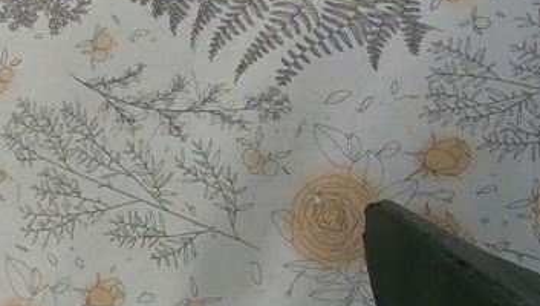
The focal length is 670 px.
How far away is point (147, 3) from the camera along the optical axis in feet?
1.151

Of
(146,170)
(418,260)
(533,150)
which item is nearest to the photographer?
(418,260)

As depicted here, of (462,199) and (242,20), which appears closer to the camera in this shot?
(462,199)

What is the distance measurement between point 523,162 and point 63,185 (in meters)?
0.219

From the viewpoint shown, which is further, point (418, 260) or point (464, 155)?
point (464, 155)

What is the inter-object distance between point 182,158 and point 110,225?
50mm

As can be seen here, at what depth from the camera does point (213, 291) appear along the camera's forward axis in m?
0.313

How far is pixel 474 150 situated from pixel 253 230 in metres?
0.105

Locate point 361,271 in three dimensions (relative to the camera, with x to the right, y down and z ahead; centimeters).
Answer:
(3.9, 5.2, 30.4)

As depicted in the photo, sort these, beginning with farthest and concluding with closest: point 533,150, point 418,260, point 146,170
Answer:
point 146,170
point 533,150
point 418,260

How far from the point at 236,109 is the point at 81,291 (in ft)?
0.391

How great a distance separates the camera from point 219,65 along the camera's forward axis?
1.103 ft

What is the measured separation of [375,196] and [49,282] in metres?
0.166

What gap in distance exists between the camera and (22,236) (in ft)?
1.099

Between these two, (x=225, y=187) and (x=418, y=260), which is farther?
(x=225, y=187)

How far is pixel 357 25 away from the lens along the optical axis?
0.328 m

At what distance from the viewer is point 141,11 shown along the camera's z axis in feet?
1.150

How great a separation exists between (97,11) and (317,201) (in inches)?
6.27

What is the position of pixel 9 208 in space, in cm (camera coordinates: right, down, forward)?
(-13.9, 3.0, 34.0)

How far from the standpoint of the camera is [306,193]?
0.315m

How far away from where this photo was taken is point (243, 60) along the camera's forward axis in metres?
0.334

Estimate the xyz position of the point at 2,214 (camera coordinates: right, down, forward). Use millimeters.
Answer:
(-143, 33, 340)

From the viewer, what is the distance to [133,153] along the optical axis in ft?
1.096
